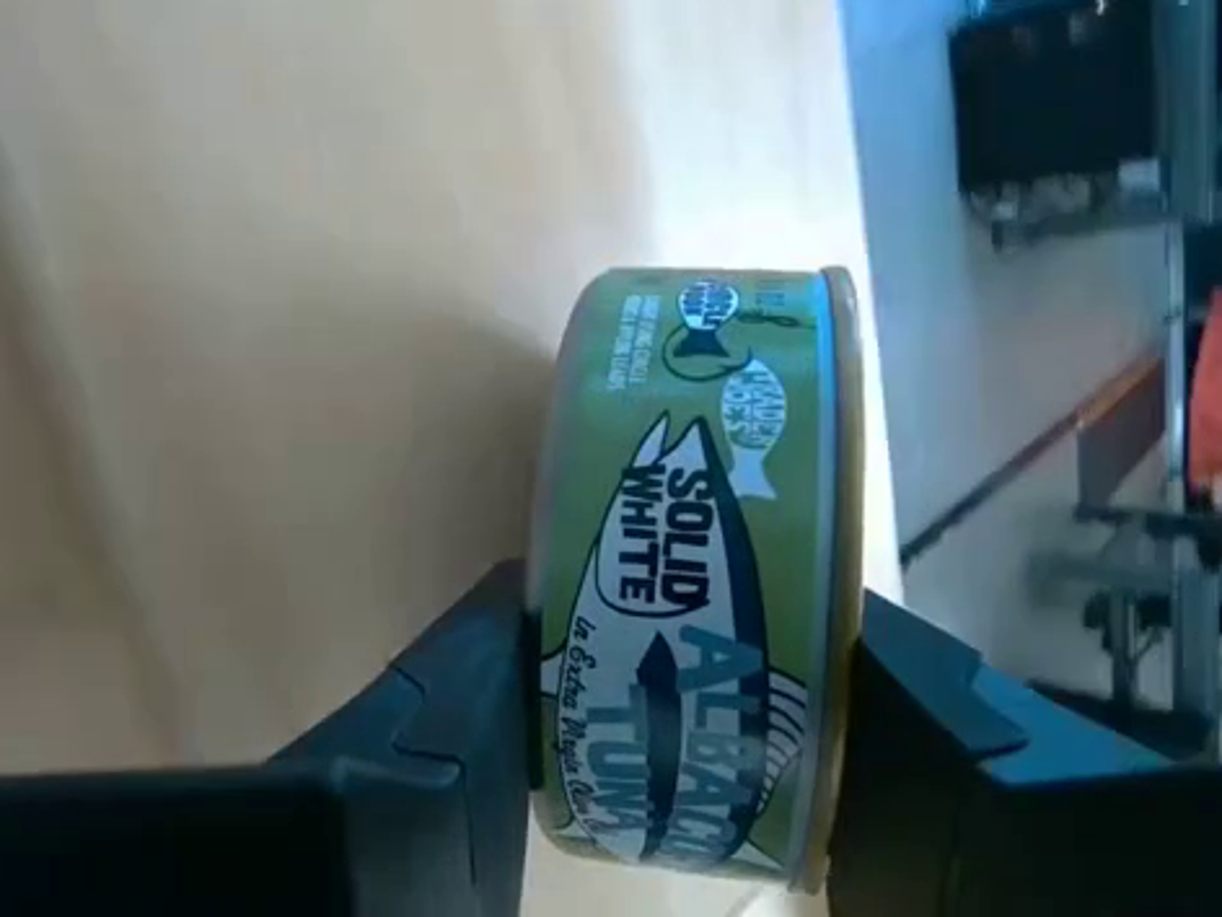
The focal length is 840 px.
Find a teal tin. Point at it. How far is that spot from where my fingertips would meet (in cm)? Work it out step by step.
Where the fingertips would meet: at (672, 596), depth ≈ 10.9 cm
Teal tin: at (695, 527), depth ≈ 8.1 cm
Forward = object depth - fingertip depth = 8.1 - 10.9 = -2.8 cm
Right of the fingertips ≈ 0.0 cm
Down from the fingertips ≈ -1.1 cm
Distance = √(forward² + right² + down²) = √((-2.8)² + 0.0² + (-1.1)²) = 3.0 cm
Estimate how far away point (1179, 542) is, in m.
3.047
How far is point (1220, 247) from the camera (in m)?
3.564
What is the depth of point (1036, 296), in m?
2.830
